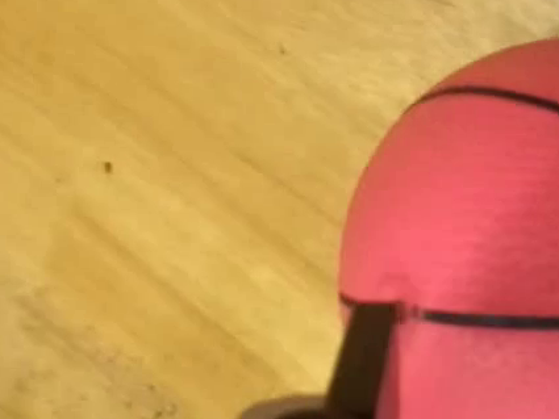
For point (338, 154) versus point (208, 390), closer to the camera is point (338, 154).
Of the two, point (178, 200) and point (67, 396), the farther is point (67, 396).
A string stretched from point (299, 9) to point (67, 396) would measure 8.3 inches.
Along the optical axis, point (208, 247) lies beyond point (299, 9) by 2.0 inches.
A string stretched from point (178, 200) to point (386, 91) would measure 4.0 inches.
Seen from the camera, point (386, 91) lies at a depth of 12.4 inches.
